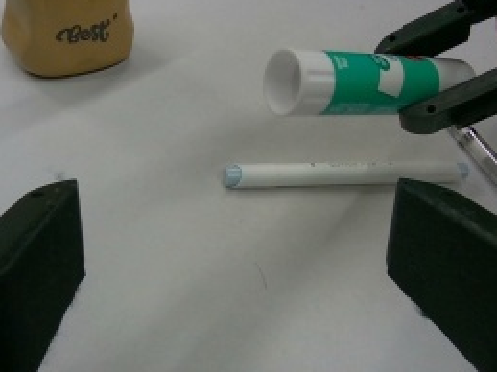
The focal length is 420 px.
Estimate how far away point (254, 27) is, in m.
0.35
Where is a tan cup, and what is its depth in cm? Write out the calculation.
Pixel: (66, 6)
Edges: (4, 9), (129, 9)
Size in pixels = 129 - 4 = 125 px
Real size ≈ 7.3 cm
Distance from the camera = focal length * real size / size in pixels = 420 * 7.3 / 125 = 24.5 cm
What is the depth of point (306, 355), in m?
0.17
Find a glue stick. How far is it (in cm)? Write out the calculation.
Pixel: (355, 83)
Edges: (366, 113), (369, 54)
Size in pixels = sqrt((369 - 366)^2 + (113 - 54)^2) = 59 px
Real size ≈ 2.2 cm
Distance from the camera = focal length * real size / size in pixels = 420 * 2.2 / 59 = 15.7 cm
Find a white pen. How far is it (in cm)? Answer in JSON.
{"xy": [342, 173], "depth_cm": 22.7}
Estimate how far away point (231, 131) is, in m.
0.26
